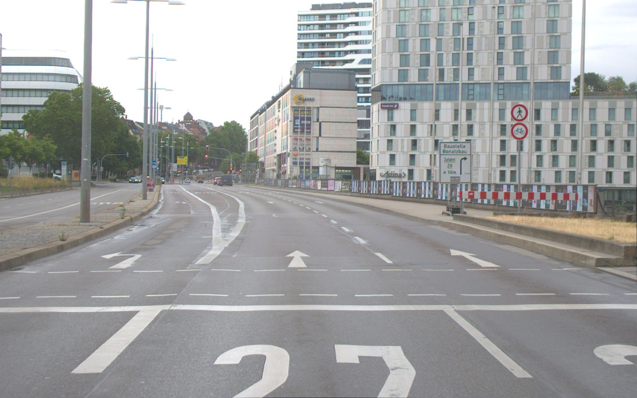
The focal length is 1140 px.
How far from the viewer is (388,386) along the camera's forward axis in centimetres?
851

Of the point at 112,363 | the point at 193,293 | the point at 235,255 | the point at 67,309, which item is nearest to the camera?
the point at 112,363

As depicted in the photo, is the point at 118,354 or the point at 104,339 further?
the point at 104,339

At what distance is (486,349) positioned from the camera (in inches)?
400

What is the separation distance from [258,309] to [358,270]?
5766 mm

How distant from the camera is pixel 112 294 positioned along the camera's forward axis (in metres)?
14.9

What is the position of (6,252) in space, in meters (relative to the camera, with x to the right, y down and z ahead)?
(-5.67, 1.05, 20.82)

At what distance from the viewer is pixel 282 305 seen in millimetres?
13596

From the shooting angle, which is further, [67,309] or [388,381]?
[67,309]

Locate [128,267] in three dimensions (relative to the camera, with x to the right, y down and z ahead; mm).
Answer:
(-3198, 1226, 19396)

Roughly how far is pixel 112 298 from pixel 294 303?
2494 mm

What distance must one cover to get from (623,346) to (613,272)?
315 inches

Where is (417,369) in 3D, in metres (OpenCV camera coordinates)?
(0.81, 1.39, 9.11)

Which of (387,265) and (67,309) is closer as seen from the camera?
(67,309)

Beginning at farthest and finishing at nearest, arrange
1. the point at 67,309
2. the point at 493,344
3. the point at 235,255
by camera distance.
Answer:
the point at 235,255 → the point at 67,309 → the point at 493,344

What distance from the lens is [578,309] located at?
13186 millimetres

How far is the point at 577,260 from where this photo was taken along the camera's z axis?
20.7 m

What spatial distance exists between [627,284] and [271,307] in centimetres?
572

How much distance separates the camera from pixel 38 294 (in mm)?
15286

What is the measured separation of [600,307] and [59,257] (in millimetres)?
11900

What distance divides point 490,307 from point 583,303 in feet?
4.67

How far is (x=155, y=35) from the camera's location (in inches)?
2789

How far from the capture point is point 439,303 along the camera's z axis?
45.5 feet
